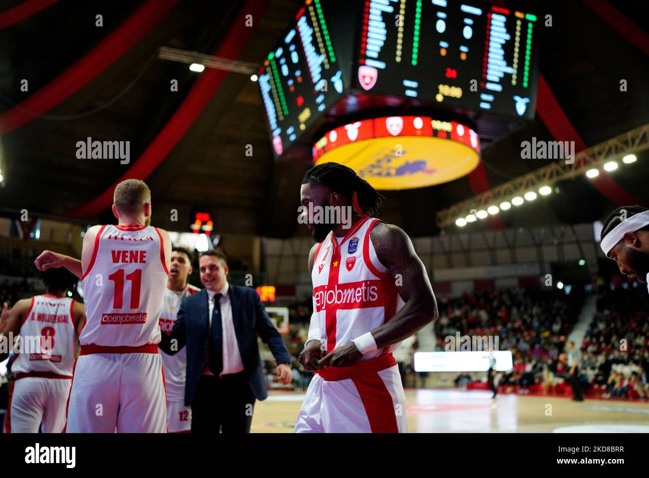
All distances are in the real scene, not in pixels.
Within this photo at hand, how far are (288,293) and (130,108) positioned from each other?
13.2 m

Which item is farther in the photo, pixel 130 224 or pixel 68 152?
pixel 68 152

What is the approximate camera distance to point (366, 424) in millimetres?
2148

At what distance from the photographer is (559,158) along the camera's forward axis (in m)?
15.9

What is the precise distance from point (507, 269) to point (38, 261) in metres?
24.8

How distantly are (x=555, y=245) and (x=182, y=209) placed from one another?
1663 cm

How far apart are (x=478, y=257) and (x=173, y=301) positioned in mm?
23361

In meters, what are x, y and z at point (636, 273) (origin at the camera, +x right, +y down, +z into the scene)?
(1.31, 0.14, 2.28)

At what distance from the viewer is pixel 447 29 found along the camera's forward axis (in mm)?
7277

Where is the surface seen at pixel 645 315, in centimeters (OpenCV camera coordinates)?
(1079, 256, 1819)

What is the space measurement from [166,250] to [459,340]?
20.0m

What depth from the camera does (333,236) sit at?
253cm

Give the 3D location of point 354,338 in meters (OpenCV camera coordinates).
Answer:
(0.12, 0.41, 2.26)

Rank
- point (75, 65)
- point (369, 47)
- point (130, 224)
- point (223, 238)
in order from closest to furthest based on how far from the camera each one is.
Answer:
point (130, 224)
point (369, 47)
point (75, 65)
point (223, 238)

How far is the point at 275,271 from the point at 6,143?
17.0 meters

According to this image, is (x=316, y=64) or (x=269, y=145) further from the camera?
(x=269, y=145)

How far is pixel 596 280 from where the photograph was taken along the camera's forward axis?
2345 cm

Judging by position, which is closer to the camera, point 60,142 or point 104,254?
point 104,254

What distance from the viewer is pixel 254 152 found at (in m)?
18.9

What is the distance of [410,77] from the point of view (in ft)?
23.5

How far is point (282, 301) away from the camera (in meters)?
26.2

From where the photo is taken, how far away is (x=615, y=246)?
7.49 ft

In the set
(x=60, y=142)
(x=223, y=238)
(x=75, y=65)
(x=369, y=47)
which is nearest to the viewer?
(x=369, y=47)
